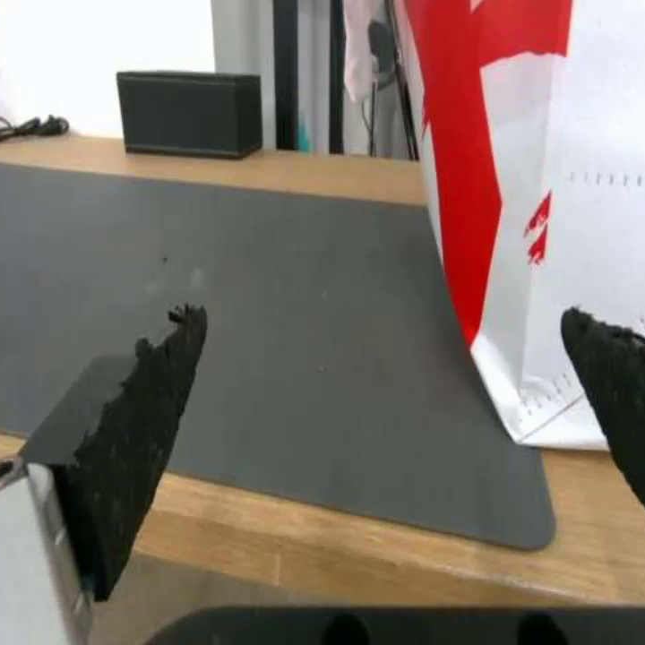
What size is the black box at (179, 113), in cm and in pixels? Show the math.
Real span: about 22.8 cm
Edges: (121, 111), (261, 117)
Apparent span = sqrt((261 - 121)^2 + (117 - 111)^2) = 140 px
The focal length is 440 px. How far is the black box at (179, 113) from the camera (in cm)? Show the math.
Distance = focal length * real span / apparent span = 440 * 22.8 / 140 = 71.7 cm
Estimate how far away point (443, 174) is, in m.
0.214
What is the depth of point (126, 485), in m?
0.090
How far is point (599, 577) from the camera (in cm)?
17.5
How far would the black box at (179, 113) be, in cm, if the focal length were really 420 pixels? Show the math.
Distance = focal length * real span / apparent span = 420 * 22.8 / 140 = 68.4 cm
